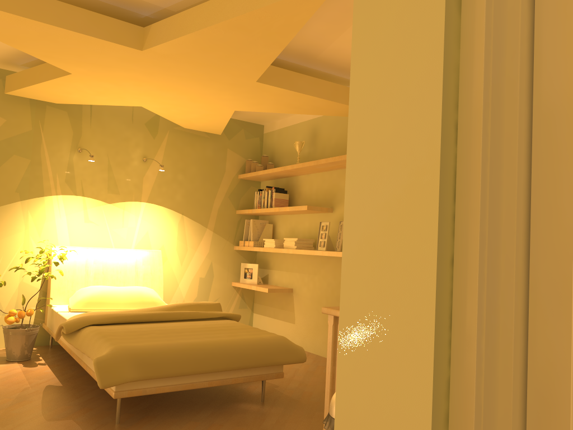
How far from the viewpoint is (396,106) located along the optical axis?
1.32 m

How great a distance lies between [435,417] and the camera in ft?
3.79

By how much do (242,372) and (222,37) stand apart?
1.95 m

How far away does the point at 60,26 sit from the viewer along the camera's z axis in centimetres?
280

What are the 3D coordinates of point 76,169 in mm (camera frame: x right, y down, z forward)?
(-1958, -420, 4624)

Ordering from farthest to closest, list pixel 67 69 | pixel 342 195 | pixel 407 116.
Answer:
pixel 342 195
pixel 67 69
pixel 407 116

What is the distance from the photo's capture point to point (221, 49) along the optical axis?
299 cm

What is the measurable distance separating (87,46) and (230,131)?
2.57 metres

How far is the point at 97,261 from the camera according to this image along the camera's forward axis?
4.60 m

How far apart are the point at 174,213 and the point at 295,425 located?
2936 millimetres

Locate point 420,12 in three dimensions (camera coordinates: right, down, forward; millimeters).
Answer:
(345, -521, 1277)

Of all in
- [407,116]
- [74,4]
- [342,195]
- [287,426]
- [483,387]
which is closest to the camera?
[483,387]

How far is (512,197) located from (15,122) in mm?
4374

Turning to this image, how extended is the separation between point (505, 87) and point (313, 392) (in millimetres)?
2706

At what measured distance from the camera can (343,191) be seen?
4.54 metres

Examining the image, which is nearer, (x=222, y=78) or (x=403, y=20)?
(x=403, y=20)

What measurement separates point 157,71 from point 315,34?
3.66 feet

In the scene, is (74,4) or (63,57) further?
(63,57)

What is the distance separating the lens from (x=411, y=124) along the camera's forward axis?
4.18ft

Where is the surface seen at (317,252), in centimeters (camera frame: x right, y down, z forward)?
(27, 32, 430)

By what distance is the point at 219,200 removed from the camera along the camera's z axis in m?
5.45

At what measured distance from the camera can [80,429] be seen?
2541 mm

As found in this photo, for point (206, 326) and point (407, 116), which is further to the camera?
point (206, 326)
